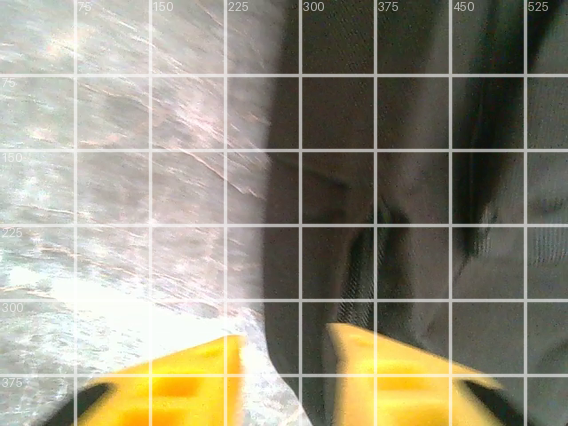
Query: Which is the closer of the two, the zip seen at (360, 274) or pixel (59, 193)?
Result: The zip seen at (360, 274)
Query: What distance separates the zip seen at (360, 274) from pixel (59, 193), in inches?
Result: 6.1 inches
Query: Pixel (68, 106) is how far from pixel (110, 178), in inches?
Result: 1.6 inches
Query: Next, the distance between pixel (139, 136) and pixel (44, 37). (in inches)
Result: 2.3 inches
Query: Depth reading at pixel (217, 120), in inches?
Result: 7.7 inches
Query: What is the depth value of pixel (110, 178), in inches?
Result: 7.3 inches
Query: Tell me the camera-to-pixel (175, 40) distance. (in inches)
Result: 7.0 inches
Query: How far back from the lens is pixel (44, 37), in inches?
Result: 6.3 inches
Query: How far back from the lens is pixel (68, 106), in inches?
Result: 6.7 inches
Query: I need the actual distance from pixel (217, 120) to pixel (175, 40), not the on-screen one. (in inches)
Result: 1.8 inches
